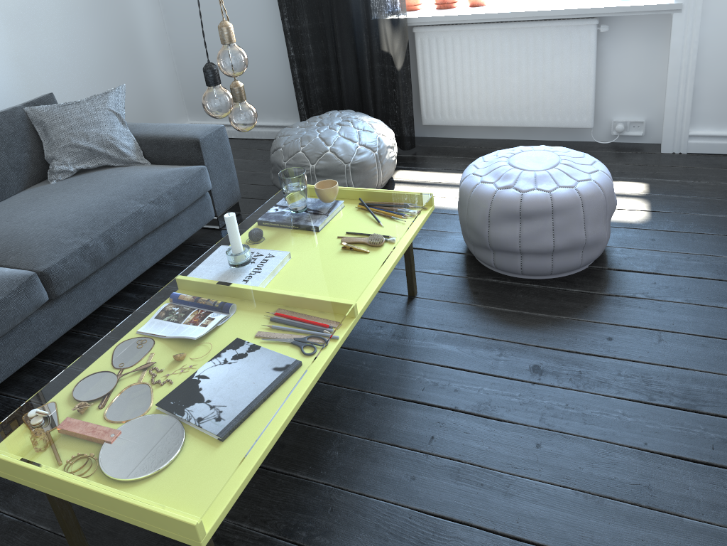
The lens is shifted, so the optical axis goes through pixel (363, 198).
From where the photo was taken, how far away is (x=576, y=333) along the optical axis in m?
2.06

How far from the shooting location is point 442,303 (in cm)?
230

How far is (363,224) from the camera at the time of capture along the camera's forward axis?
38.0ft

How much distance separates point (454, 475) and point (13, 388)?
5.04ft

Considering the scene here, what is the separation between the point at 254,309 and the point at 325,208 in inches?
90.0

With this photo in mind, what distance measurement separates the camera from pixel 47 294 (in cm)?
218

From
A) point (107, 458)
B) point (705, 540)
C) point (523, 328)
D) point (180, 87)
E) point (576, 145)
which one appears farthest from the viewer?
point (107, 458)

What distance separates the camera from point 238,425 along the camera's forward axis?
1045cm

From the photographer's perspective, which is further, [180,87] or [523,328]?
[180,87]

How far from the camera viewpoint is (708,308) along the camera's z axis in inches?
82.6

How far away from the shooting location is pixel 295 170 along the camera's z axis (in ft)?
7.33

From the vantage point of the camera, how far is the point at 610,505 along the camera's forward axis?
148 cm

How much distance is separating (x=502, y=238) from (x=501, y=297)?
217 millimetres

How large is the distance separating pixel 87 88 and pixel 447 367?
2.82 metres

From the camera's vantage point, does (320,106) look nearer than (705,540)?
No

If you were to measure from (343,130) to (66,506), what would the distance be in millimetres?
2073

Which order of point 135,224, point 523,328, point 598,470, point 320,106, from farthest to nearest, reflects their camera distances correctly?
point 320,106
point 135,224
point 523,328
point 598,470

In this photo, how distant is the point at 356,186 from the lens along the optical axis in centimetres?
310

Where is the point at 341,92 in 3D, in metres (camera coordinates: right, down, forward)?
(-0.14, -0.64, 3.78)

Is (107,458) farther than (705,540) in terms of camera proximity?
Yes

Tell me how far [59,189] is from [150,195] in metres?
0.47

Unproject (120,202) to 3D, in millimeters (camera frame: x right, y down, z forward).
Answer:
(-992, 19, 2550)

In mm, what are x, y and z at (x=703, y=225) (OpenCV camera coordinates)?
(1410, 110, 2595)
